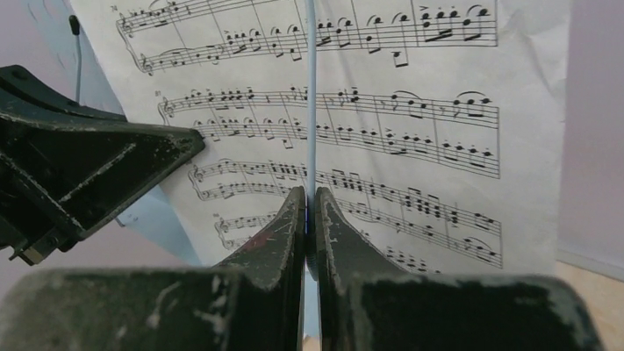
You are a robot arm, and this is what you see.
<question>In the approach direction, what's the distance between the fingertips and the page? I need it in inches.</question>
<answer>0.9 inches.</answer>
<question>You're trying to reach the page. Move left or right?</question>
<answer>Right.</answer>
